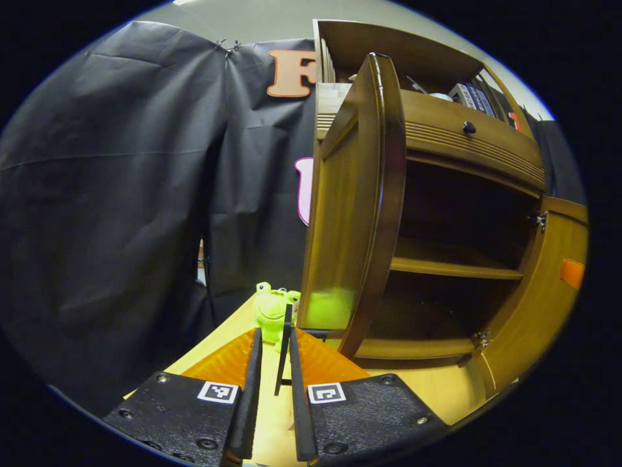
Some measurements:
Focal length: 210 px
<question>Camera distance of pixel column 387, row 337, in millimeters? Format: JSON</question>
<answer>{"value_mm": 431}</answer>
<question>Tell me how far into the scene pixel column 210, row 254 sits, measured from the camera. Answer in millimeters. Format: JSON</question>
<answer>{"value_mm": 665}</answer>
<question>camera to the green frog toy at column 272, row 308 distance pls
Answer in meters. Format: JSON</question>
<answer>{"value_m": 0.504}</answer>
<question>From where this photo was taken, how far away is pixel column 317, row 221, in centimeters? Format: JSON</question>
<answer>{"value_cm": 35.7}</answer>
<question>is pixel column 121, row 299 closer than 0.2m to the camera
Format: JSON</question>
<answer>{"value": false}</answer>
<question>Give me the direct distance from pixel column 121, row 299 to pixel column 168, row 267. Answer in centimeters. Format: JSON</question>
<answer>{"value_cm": 17.5}</answer>
